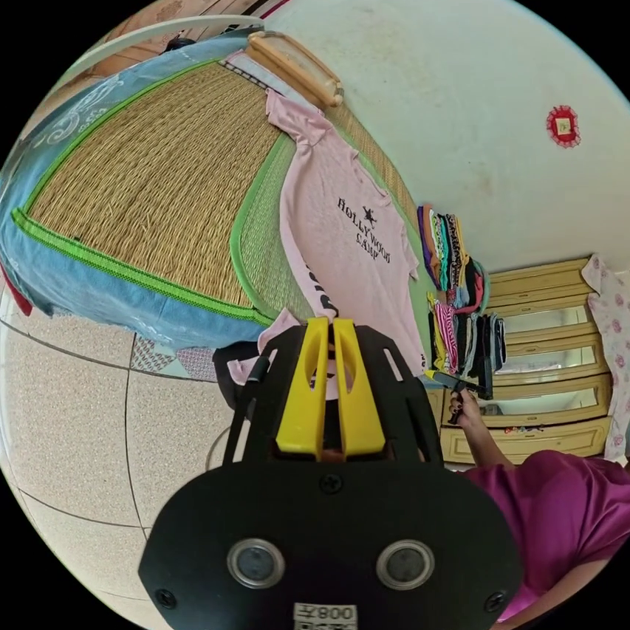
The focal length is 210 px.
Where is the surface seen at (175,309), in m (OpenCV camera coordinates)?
(-0.180, -0.009, 0.235)

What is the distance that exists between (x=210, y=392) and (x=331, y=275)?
0.70 metres

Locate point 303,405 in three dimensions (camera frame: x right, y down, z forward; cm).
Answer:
(-0.5, 3.3, 7.3)

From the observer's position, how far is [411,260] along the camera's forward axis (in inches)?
35.14

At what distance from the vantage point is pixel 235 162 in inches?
11.90

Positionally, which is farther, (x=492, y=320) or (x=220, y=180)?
(x=492, y=320)

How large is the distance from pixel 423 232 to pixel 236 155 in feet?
4.13

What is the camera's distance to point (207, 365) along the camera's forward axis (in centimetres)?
78.3

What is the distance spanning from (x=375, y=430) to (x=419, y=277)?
3.583 ft

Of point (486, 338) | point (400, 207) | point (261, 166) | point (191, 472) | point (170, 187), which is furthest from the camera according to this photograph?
point (486, 338)

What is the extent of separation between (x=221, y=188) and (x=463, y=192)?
151.0cm

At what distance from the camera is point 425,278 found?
43.16 inches

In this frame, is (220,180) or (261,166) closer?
(220,180)

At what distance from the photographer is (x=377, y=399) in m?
0.07

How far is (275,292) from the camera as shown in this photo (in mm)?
324

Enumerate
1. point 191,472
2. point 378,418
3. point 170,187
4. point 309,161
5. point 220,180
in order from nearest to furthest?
point 378,418 → point 170,187 → point 220,180 → point 309,161 → point 191,472

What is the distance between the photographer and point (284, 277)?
1.117 ft

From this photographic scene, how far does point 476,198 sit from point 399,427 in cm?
170.2

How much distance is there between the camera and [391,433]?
60 mm

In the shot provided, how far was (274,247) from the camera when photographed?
0.34 metres

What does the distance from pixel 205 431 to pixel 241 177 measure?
0.89 metres

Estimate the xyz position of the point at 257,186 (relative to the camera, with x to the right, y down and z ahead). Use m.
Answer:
(-0.107, -0.231, 0.329)

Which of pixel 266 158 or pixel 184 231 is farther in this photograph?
pixel 266 158
